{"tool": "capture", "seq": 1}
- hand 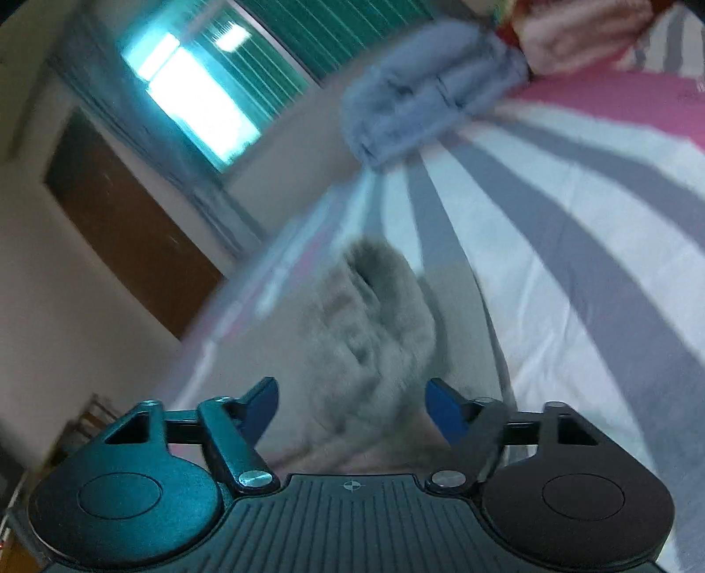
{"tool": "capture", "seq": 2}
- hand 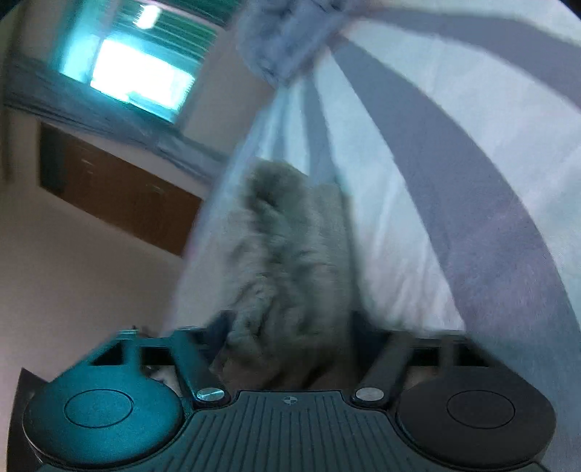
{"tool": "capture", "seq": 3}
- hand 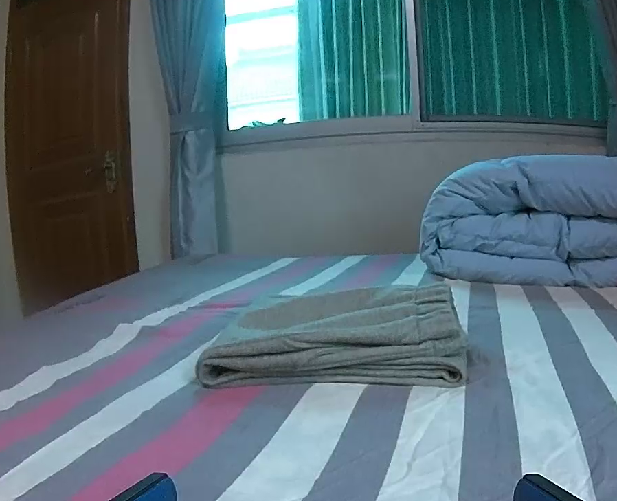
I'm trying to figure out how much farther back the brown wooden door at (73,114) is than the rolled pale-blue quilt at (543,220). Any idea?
1.21 metres
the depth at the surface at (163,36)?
1.91 metres
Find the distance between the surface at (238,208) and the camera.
2.04 metres
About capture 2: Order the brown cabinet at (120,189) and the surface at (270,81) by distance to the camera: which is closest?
the surface at (270,81)
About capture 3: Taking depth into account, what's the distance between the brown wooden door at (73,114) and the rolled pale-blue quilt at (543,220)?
2.07 metres
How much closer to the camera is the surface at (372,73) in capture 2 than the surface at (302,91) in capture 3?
1.79 metres
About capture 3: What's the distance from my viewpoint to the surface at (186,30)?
1.88 metres
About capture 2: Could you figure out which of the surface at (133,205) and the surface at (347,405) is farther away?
the surface at (133,205)
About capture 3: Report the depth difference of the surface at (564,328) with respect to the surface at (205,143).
-1.34 metres
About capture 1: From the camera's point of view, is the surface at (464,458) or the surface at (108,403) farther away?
the surface at (108,403)
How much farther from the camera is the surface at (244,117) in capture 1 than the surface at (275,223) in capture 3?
0.70 metres
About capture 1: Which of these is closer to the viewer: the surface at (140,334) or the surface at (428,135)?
the surface at (428,135)
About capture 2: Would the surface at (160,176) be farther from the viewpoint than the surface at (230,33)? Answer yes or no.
yes
